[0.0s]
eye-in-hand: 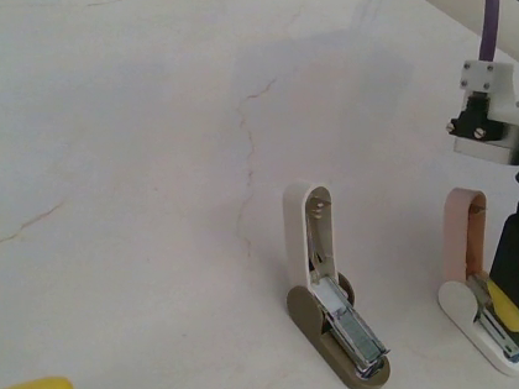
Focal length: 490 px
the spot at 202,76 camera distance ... 0.414 m
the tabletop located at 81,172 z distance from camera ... 0.302 m
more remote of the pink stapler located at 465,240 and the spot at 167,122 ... the spot at 167,122
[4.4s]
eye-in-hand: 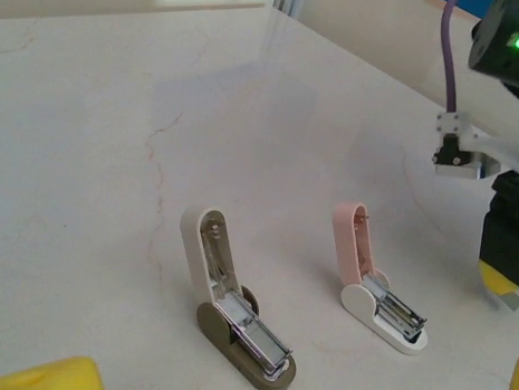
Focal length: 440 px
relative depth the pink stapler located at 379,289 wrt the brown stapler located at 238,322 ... 0.049 m
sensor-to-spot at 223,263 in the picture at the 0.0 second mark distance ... 0.278 m
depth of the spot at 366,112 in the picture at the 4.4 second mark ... 0.574 m
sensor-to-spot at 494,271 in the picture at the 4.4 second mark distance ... 0.313 m
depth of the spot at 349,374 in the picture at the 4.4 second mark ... 0.262 m
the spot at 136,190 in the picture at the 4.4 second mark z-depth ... 0.341 m
